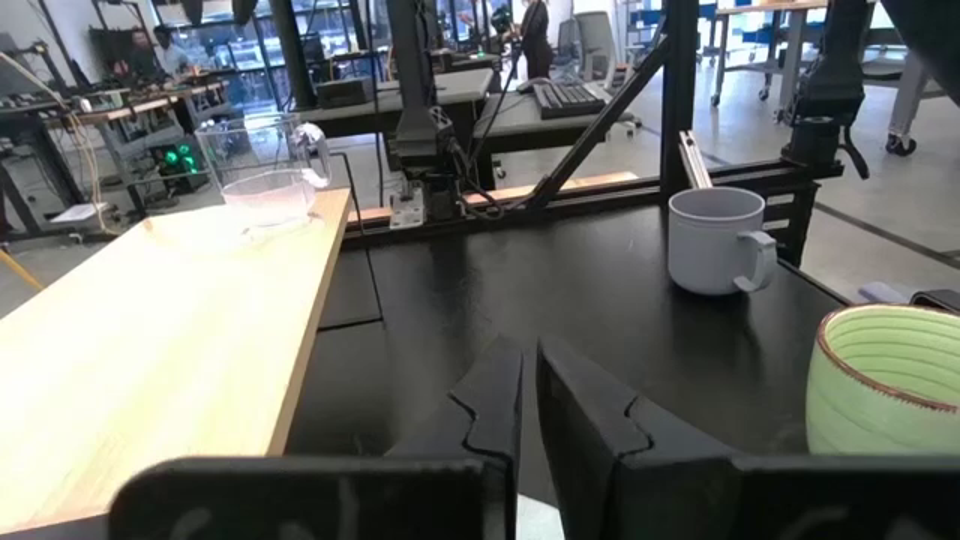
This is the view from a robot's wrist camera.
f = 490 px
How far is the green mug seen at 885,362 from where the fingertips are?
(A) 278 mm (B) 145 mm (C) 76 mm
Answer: A
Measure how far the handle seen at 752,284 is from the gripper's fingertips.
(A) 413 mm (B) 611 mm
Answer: A
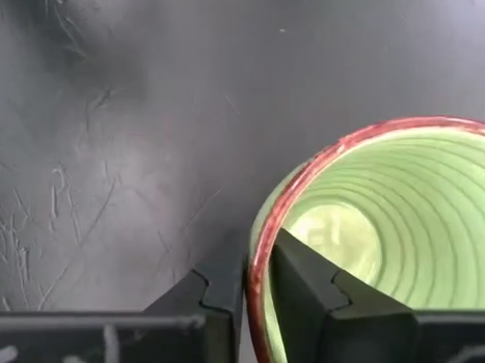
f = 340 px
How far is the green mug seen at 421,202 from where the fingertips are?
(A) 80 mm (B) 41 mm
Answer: A
